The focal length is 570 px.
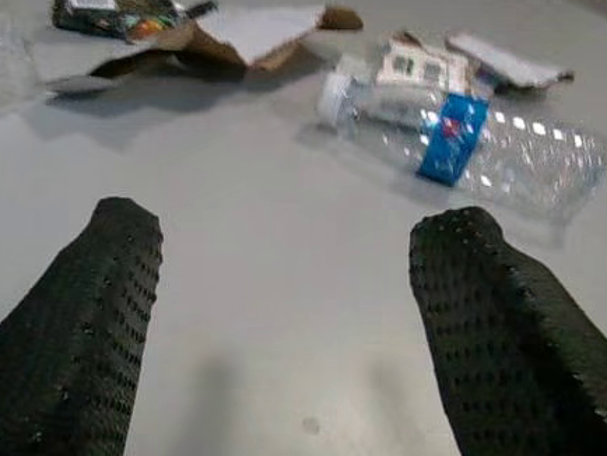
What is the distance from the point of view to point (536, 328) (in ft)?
0.231

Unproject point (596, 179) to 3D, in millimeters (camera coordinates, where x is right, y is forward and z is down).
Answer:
(151, 308, -26)

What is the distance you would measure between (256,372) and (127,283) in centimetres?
12.6

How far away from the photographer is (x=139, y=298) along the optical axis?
3.41 inches

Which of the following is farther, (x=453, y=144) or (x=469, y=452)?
(x=453, y=144)

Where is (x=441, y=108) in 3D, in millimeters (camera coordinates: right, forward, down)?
(74, 310, -65)

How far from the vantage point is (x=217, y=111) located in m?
0.339

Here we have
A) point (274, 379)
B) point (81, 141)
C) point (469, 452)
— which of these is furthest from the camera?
point (81, 141)

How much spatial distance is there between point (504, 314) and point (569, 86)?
509 mm

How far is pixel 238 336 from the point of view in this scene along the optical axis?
0.683 ft

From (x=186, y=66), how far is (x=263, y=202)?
0.514 feet

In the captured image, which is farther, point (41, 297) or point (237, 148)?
point (237, 148)

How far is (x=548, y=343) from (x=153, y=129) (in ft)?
0.893

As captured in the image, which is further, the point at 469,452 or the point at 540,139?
the point at 540,139

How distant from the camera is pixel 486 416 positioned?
80 mm

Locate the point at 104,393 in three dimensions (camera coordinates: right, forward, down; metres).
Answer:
(-0.024, 0.069, 0.020)

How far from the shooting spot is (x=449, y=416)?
93 millimetres

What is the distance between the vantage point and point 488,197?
32.7cm

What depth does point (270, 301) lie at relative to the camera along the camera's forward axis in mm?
226

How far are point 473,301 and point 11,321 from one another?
0.062 metres

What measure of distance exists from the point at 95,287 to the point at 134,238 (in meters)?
0.017

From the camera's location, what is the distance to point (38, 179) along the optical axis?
250 millimetres

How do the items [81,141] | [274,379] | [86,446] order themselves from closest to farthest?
1. [86,446]
2. [274,379]
3. [81,141]
